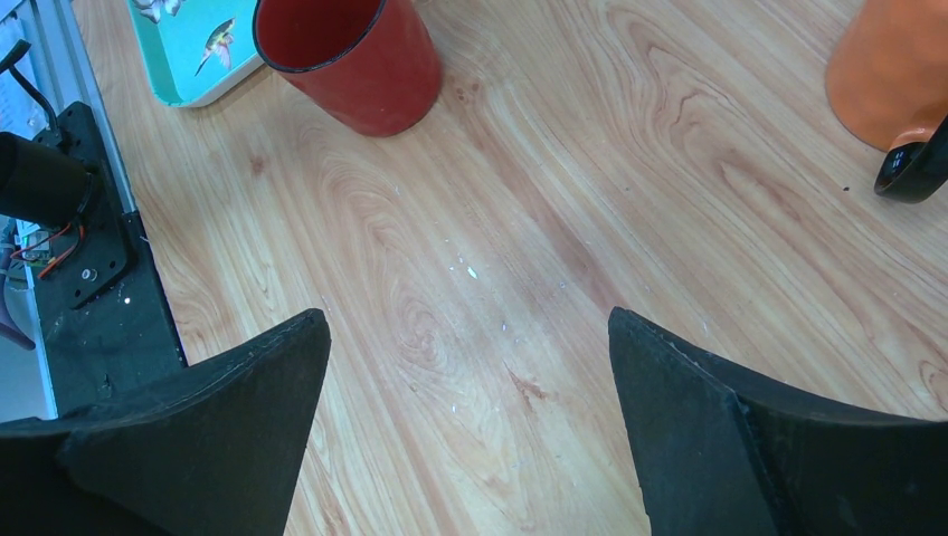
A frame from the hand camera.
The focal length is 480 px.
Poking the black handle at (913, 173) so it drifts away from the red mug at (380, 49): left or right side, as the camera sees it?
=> left
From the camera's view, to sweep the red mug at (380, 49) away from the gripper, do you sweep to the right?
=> no
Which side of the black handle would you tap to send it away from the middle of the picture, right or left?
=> left
